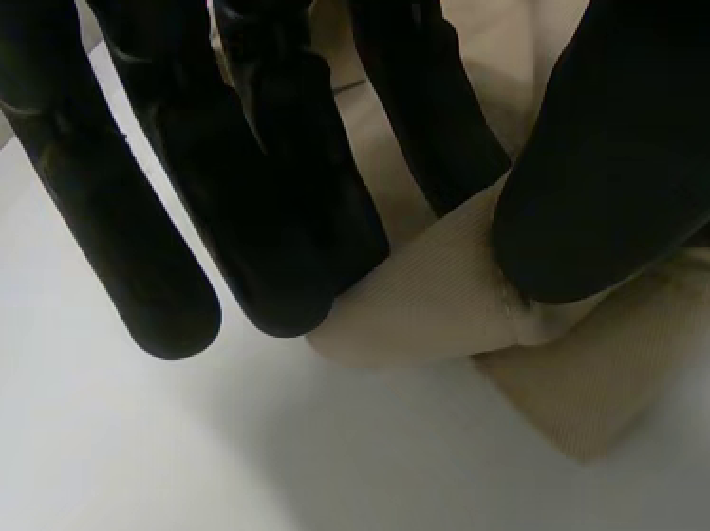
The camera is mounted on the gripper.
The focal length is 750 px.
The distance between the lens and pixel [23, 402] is 27.0 cm.
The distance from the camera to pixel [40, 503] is 22.0 cm.
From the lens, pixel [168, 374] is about 22.5 cm away.
